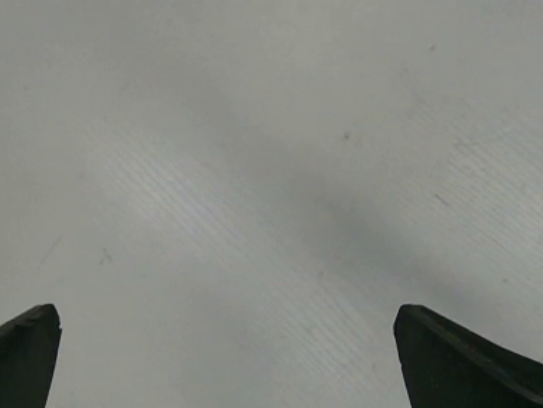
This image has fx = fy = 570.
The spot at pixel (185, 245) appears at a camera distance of 35 cm.
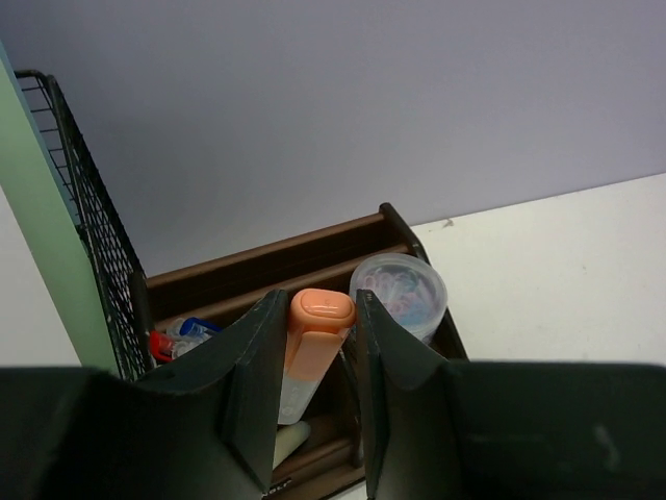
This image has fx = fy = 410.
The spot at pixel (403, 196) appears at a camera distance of 45 cm.
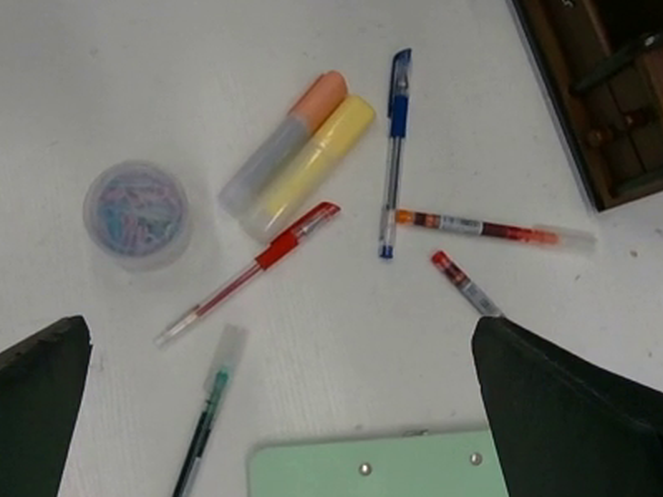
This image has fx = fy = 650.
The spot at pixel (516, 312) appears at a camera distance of 45 cm.
